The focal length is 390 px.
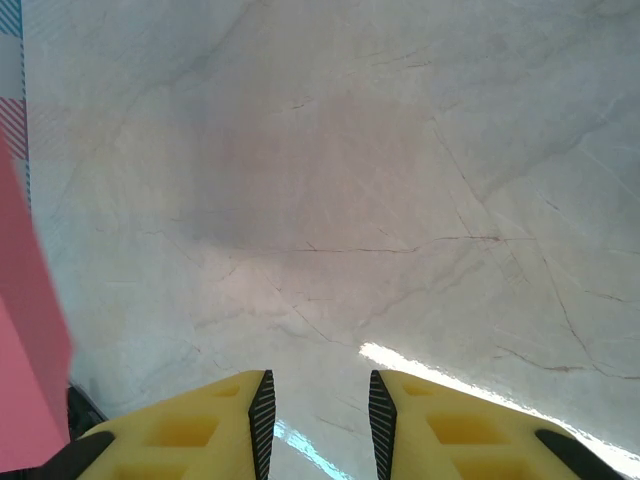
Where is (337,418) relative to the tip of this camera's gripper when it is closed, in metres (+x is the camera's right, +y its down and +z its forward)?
(0.011, 0.064, 0.127)

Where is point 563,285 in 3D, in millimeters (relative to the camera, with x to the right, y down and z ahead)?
(91, 16, 143)

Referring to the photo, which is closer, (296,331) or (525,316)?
(525,316)

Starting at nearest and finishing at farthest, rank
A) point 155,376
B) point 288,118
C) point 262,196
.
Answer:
point 288,118, point 262,196, point 155,376

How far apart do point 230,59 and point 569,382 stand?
0.820 feet

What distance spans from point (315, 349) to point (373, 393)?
5.54 inches

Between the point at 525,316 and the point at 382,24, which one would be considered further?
the point at 382,24

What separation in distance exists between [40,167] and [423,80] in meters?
0.542

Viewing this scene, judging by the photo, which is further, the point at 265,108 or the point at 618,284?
the point at 265,108

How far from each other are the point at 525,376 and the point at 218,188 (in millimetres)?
211

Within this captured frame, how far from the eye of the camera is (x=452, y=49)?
6.36 inches

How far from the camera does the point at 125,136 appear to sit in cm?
35.5

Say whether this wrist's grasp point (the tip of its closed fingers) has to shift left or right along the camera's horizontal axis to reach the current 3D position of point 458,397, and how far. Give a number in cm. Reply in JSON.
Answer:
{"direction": "right", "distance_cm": 2.5}

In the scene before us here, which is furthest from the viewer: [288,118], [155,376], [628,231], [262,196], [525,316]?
[155,376]

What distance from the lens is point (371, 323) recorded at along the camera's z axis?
20.0cm

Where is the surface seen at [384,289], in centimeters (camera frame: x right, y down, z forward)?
(3.4, 2.4, 19.3)

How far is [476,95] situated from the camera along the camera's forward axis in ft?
0.516

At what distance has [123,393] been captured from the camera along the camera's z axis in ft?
1.339

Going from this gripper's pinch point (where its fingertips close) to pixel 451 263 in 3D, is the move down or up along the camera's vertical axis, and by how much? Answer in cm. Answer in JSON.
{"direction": "up", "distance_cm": 2.5}

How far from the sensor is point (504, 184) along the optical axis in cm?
15.4

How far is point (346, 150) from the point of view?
200 millimetres

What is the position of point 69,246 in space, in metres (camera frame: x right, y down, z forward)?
(-0.298, 0.006, 0.472)

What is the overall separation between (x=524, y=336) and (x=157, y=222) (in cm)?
28.4

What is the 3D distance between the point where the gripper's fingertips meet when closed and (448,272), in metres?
0.099

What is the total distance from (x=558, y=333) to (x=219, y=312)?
0.695 ft

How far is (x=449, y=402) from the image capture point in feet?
0.234

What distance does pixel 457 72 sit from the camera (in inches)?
6.35
